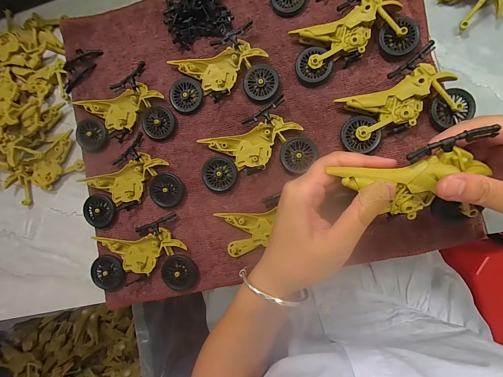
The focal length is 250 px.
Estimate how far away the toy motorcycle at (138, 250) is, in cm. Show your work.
Edges: (91, 270), (198, 270)
Physical size: about 11.6 cm
Size in the image = 198 - 91 = 107 px
Depth = focal length * physical size / size in the image = 250 * 11.6 / 107 = 27.1 cm
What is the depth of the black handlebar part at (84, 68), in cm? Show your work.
Edges: (102, 50), (64, 89)
Physical size: about 6.3 cm
Size in the image = sqrt((102 - 64)^2 + (89 - 50)^2) = 54 px
Depth = focal length * physical size / size in the image = 250 * 6.3 / 54 = 29.2 cm
